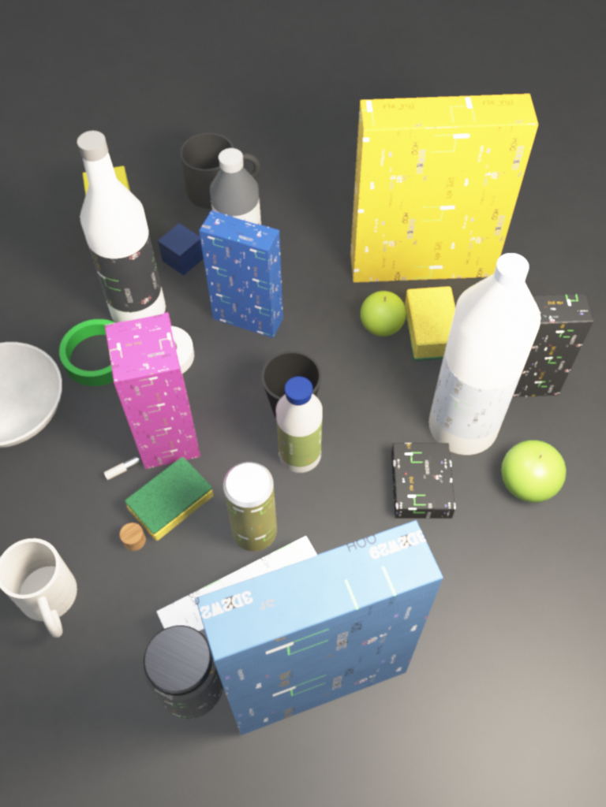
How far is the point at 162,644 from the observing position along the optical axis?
842 mm

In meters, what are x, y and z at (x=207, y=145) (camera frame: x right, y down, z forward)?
(-0.142, -0.387, 1.287)

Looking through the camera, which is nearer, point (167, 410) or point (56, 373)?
point (167, 410)

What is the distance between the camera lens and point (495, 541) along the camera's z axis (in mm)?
1017

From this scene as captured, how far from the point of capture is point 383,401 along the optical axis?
3.669ft

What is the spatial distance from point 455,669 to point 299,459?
0.298 meters

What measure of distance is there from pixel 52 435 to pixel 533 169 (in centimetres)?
82.3

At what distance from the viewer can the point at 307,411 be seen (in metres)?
0.962

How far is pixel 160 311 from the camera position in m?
1.181

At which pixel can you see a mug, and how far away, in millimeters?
(206, 158), 1307 millimeters

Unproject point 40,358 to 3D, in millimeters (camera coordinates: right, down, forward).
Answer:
(-340, -58, 1114)

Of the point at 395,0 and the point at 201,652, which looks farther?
the point at 395,0

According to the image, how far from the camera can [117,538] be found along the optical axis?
3.352ft

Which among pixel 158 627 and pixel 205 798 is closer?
pixel 205 798

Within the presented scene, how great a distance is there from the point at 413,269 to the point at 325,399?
0.772 ft

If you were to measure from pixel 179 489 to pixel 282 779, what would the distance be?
0.342 meters

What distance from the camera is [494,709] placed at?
36.15 inches

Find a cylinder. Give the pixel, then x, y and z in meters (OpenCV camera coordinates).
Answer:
[132,537], at (-0.198, 0.156, 1.000)

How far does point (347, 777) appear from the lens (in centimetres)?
88.4
